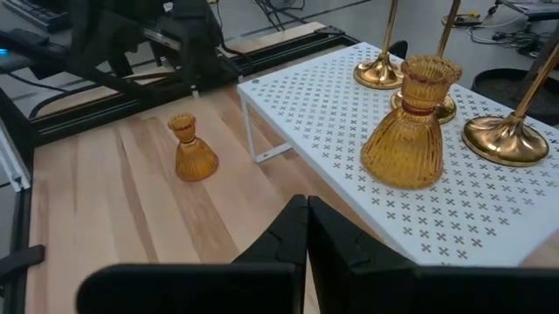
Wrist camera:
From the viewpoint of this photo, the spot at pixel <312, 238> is 3.3 in away.
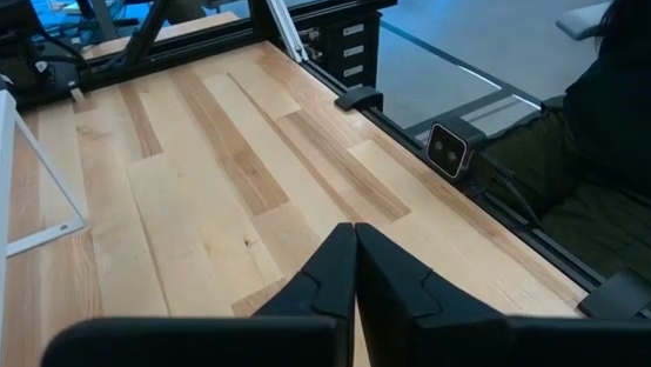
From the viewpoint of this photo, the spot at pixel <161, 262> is 13.5 in away.
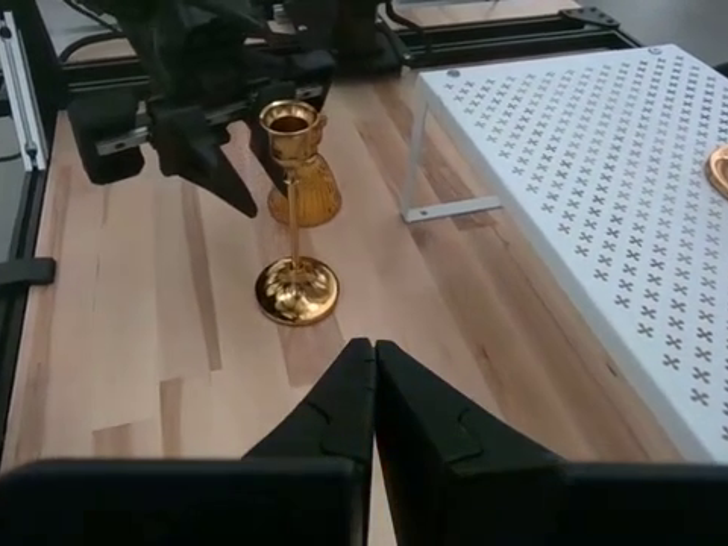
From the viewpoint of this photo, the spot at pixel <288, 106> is 11.5 in away.
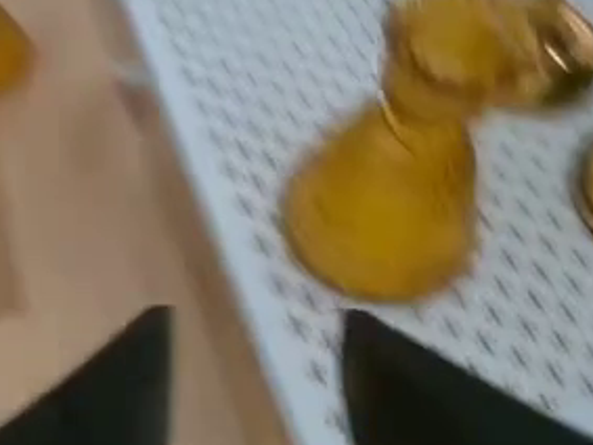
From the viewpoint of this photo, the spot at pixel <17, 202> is 15.1 in away.
